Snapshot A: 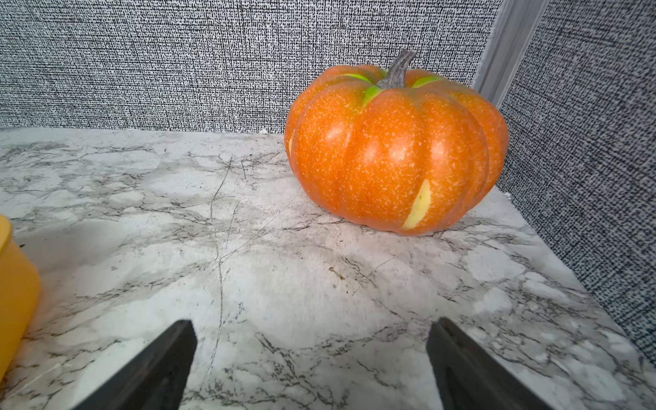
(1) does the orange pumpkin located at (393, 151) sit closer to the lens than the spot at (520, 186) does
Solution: Yes.
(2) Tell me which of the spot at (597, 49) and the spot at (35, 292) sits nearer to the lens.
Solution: The spot at (35, 292).
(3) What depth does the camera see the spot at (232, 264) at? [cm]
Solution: 24.0 centimetres.
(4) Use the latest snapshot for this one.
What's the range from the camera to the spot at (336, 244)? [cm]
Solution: 26.4 centimetres.
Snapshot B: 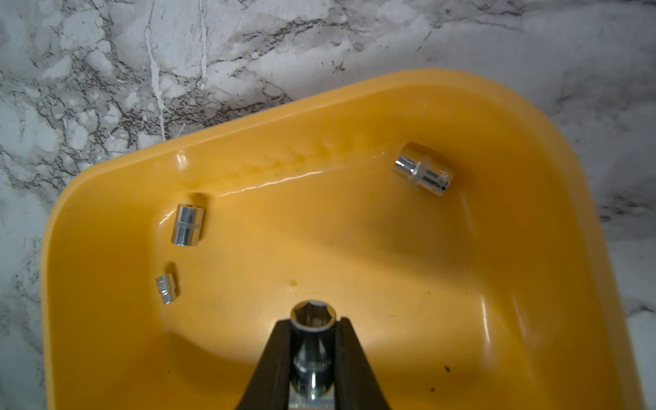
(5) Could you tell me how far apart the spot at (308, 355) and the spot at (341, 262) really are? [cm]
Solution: 7.9 centimetres.
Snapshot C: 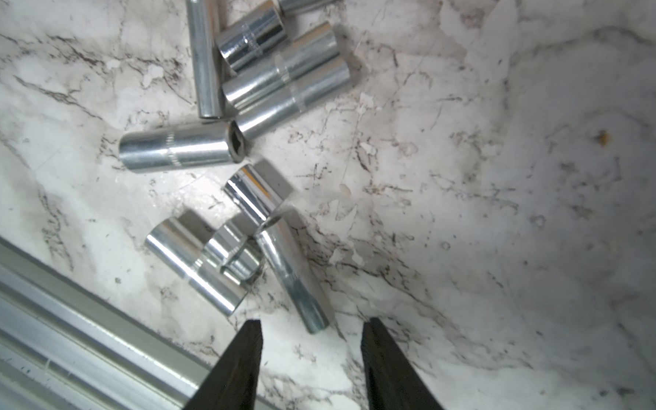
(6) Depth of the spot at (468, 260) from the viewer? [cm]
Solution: 11.3 centimetres.
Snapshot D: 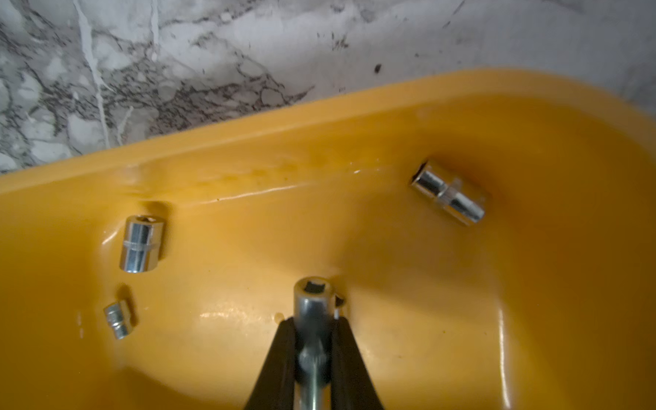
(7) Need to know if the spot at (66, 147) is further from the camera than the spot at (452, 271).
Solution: Yes.
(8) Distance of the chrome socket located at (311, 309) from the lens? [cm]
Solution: 8.0 centimetres.
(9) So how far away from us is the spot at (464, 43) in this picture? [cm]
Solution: 11.4 centimetres.
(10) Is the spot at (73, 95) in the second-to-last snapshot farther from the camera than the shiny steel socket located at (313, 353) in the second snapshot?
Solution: Yes.
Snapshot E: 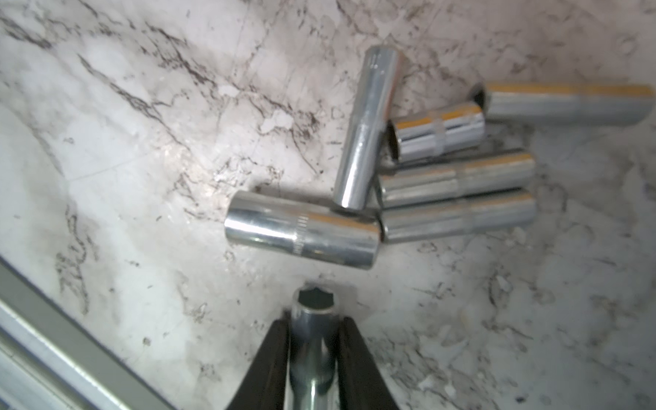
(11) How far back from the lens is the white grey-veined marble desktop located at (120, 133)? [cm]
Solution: 8.6 centimetres.
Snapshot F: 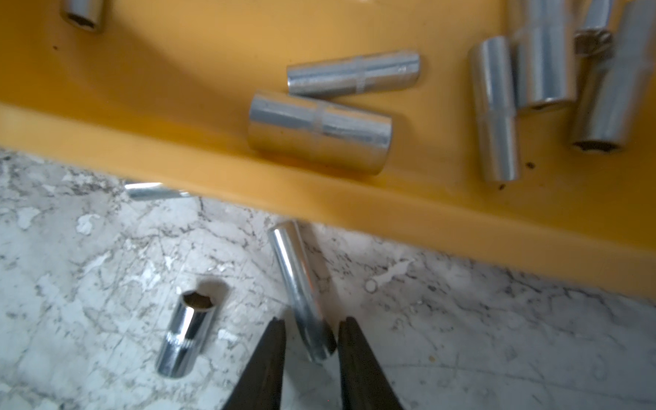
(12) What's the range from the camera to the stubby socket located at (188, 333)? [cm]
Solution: 8.9 centimetres.
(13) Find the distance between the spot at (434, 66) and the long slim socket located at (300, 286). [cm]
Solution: 9.5 centimetres.
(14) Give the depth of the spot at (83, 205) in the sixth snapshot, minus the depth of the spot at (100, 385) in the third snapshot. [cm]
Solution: -4.2 centimetres.
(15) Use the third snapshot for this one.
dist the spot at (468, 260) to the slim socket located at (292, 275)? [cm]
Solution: 7.7 centimetres.
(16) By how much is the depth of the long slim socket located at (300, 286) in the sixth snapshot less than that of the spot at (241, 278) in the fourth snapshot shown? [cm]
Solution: 4.0 centimetres.
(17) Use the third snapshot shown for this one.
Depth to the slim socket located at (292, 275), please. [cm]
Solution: 10.7 centimetres.
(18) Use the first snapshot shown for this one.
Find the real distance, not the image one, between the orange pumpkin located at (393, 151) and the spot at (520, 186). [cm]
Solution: 29.1 centimetres.
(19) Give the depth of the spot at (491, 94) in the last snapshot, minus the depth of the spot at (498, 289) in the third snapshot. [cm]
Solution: -2.5 centimetres.
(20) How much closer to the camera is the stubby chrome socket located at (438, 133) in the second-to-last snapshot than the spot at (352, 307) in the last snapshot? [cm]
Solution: 2.4 centimetres.
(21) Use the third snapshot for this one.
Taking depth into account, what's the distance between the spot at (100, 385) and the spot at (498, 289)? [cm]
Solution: 21.7 centimetres.
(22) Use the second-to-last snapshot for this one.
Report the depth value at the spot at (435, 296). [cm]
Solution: 9.9 centimetres.
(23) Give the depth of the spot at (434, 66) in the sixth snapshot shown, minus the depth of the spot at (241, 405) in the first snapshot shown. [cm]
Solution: -6.7 centimetres.
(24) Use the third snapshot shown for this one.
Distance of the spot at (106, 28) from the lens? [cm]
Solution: 10.3 centimetres.
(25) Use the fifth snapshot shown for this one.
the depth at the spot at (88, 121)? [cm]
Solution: 8.6 centimetres.
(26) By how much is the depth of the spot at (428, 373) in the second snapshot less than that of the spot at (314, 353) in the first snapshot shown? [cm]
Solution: 4.4 centimetres.
